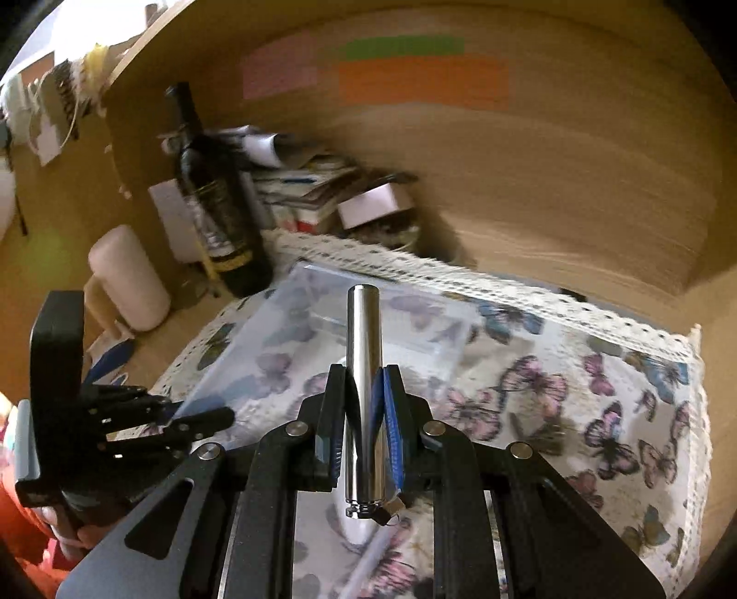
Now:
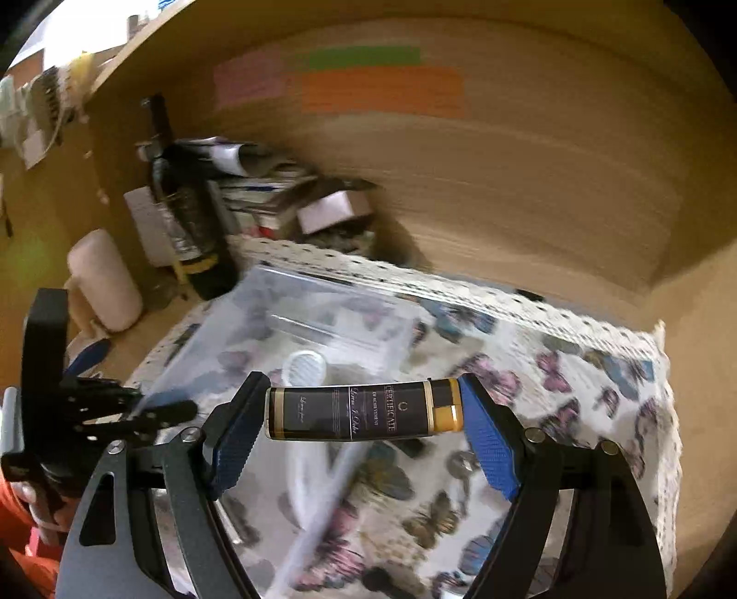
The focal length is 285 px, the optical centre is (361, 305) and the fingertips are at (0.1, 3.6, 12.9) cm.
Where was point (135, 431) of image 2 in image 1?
[166, 445]
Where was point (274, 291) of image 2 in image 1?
[315, 289]
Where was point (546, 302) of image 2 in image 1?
[590, 303]
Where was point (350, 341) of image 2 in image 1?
[398, 343]
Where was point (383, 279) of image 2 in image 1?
[429, 277]
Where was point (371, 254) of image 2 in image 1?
[416, 250]
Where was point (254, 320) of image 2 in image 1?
[294, 320]
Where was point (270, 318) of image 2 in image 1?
[312, 318]
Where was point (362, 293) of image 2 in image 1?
[408, 291]
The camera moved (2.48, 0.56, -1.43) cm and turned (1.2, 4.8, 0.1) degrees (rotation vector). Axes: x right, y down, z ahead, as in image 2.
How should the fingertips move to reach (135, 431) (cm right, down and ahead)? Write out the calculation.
Match in image 1: (166, 445)
Lens distortion: too large to triangulate
Depth by eye ≈ 13.3 cm
Right of the camera ≈ -15.3 cm
Down from the camera ≈ 8.5 cm
From the fingertips = (right, down, depth) − fingertips = (-15.3, 8.5, 13.3) − (0.1, 3.6, 12.9) = (-15.4, 4.9, 0.4) cm
Is that point where the fingertips would close? no
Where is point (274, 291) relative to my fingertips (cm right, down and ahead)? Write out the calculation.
Match in image 1: (315, 289)
Lens distortion: too large to triangulate
Depth by eye ≈ 28.7 cm
Right of the camera ≈ -9.0 cm
Down from the camera ≈ -1.4 cm
From the fingertips = (right, down, depth) − fingertips = (-9.0, -1.4, 28.7) − (0.1, 3.6, 12.9) = (-9.1, -5.0, 15.8) cm
Is that point where the fingertips would close? no
